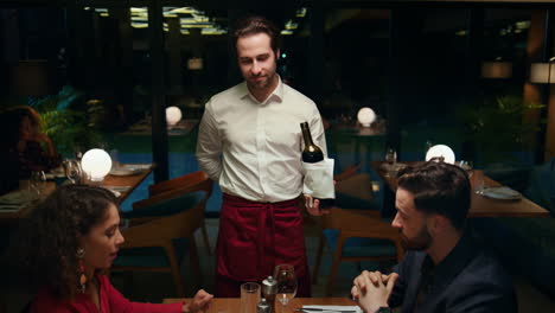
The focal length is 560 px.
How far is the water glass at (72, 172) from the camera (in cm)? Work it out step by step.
Edge pixels: (70, 159), (75, 183)
True size ≈ 17.9 cm
Size in pixels = √((75 - 70)² + (183 - 159)²) = 25 px
Distance = focal length · true size / size in pixels = 560 · 17.9 / 25 = 401.0 cm
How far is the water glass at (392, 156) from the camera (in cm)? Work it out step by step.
Edge pixels: (391, 147), (391, 163)
True size ≈ 15.1 cm
Size in pixels = 163 - 147 = 16 px
Distance = focal length · true size / size in pixels = 560 · 15.1 / 16 = 528.5 cm
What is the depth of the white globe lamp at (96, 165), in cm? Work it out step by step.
Edge pixels: (96, 148), (96, 181)
True size ≈ 26.3 cm
Size in pixels = 181 - 148 = 33 px
Distance = focal length · true size / size in pixels = 560 · 26.3 / 33 = 446.3 cm
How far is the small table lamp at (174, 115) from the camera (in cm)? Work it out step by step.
Edge pixels: (173, 106), (173, 125)
True size ≈ 21.5 cm
Size in pixels = 125 - 106 = 19 px
Distance = focal length · true size / size in pixels = 560 · 21.5 / 19 = 633.7 cm
